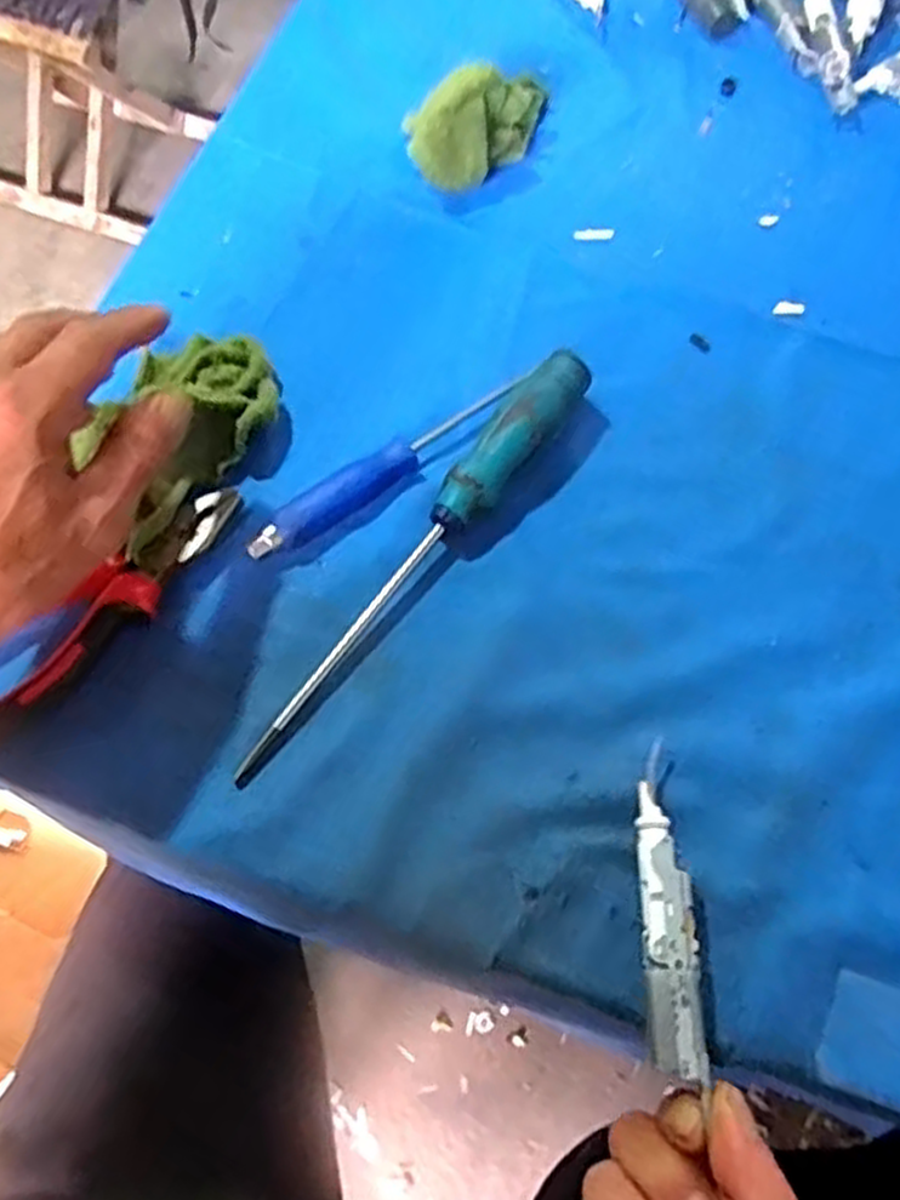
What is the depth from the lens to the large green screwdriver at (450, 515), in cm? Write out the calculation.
Opposite edges: (586, 363), (236, 776)
Physical size across the view ≈ 24.7 cm
Size in the image = √((586 − 236)² + (776 − 363)²) = 541 px
Focal length ≈ 920 px
Distance = focal length × physical size / size in the image = 920 × 24.7 / 541 = 42.0 cm
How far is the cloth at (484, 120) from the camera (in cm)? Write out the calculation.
Opposite edges: (532, 76), (430, 185)
Physical size across the view ≈ 8.6 cm
Size in the image = √((532 − 430)² + (185 − 76)²) = 149 px
Distance = focal length × physical size / size in the image = 920 × 8.6 / 149 = 53.1 cm
